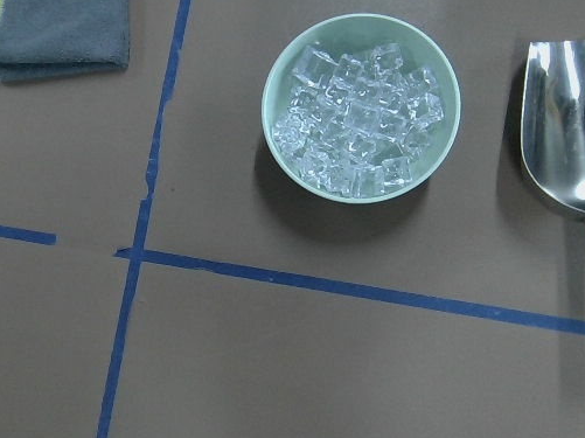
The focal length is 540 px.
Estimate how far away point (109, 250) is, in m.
0.448
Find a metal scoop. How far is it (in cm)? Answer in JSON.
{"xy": [569, 89], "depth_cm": 39.1}
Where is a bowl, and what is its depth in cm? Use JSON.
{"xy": [348, 34], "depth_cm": 39.4}
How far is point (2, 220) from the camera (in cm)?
46.4
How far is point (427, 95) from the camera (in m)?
0.389
